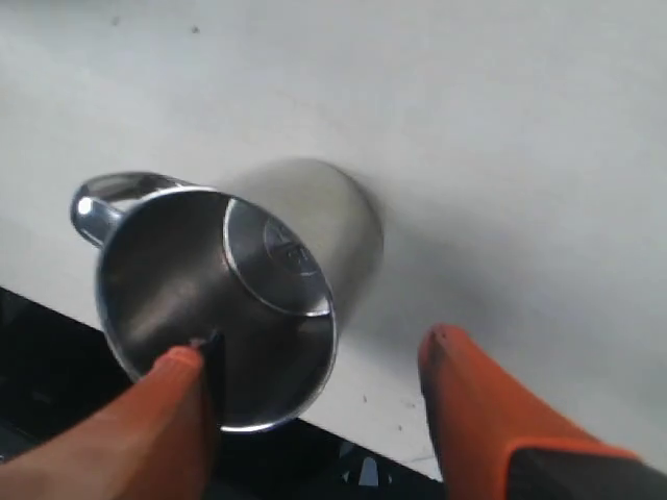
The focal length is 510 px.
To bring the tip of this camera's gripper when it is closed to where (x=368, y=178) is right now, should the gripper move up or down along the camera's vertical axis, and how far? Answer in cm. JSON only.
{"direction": "up", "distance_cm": 5.3}

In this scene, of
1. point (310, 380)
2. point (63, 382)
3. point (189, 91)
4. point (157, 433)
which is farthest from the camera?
point (63, 382)

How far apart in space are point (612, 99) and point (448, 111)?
5.7 cm

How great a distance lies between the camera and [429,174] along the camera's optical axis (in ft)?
0.689

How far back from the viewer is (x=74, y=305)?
0.947 ft

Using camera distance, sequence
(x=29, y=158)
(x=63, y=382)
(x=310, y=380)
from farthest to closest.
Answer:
(x=63, y=382)
(x=29, y=158)
(x=310, y=380)

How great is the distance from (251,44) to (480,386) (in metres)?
0.179

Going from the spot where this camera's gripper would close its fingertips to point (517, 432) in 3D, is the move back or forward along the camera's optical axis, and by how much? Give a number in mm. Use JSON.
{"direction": "back", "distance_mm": 44}

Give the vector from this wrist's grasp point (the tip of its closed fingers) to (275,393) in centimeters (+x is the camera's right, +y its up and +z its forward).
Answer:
(-1.9, -2.6, 6.0)

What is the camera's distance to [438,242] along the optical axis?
0.216 m

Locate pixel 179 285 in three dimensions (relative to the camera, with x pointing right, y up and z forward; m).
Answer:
(-0.062, -0.023, 0.210)

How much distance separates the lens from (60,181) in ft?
0.885

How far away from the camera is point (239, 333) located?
0.218 meters

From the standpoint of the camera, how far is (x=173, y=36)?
0.231 m

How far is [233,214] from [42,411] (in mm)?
194

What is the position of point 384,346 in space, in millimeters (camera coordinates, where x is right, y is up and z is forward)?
(24, -54, 236)

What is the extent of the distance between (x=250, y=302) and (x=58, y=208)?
0.121 meters

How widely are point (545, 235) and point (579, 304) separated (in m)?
0.031

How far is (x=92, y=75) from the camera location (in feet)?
0.815

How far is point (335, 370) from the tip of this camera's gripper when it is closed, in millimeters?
133

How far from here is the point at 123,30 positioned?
0.238m

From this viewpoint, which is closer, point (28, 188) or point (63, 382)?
point (28, 188)

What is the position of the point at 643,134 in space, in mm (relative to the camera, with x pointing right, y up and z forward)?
(111, 33, 184)

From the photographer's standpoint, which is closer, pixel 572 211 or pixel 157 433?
pixel 157 433

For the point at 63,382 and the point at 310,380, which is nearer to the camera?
the point at 310,380

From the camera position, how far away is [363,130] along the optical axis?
214mm

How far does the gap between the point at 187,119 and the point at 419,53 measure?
0.109 m
